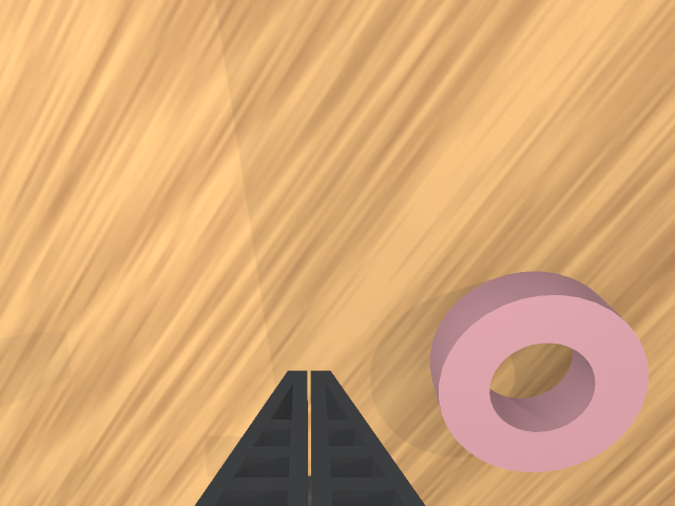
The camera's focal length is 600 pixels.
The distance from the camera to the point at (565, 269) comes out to 19.8 centimetres.
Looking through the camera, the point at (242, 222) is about 19.2 centimetres away.
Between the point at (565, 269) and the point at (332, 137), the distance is 8.6 centimetres.
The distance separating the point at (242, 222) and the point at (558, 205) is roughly 9.9 centimetres.
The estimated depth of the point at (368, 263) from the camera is 19.7 centimetres.
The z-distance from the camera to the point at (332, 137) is 18.3 centimetres.
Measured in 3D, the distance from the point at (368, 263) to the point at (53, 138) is 10.7 centimetres.
